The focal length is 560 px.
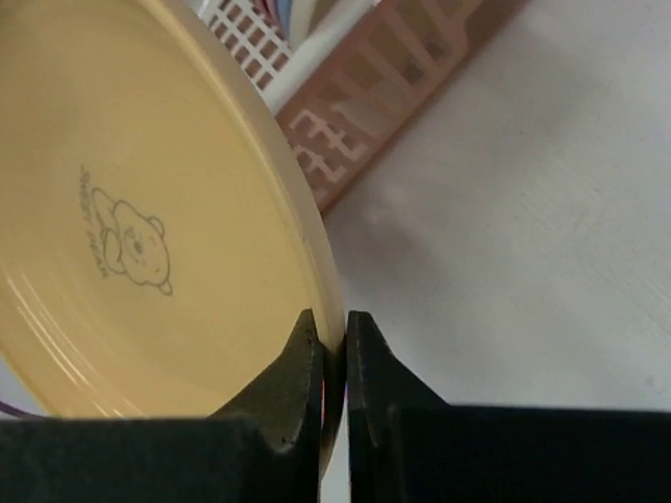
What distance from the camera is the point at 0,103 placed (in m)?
0.187

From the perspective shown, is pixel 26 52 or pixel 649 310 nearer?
pixel 26 52

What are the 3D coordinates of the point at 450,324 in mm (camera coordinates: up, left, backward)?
(-50, -79, -383)

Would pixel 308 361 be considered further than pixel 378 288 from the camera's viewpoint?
No

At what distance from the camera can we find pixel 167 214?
0.172 m

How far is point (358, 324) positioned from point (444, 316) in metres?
0.268

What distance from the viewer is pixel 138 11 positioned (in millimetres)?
138

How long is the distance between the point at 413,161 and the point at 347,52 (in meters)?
0.143

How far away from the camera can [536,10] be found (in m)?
0.385

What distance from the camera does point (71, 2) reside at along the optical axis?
0.148 meters

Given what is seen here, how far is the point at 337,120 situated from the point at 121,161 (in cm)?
18.6

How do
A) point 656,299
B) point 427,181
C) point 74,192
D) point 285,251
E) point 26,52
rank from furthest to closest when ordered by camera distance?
point 427,181, point 656,299, point 74,192, point 26,52, point 285,251

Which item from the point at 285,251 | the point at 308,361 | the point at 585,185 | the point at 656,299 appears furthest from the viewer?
the point at 585,185

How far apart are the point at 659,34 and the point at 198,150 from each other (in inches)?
12.95

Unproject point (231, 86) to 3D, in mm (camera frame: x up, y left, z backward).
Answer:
(33, 21, -111)

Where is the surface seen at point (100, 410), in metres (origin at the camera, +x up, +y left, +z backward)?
(-0.062, 0.091, -0.215)

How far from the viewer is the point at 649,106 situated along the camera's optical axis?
34.0 centimetres

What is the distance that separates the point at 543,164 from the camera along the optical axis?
1.206 ft

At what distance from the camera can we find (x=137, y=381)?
0.686 ft

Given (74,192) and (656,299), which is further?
(656,299)

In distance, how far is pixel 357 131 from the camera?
0.366 m

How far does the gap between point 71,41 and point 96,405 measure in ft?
0.442

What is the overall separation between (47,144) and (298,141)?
0.513 ft
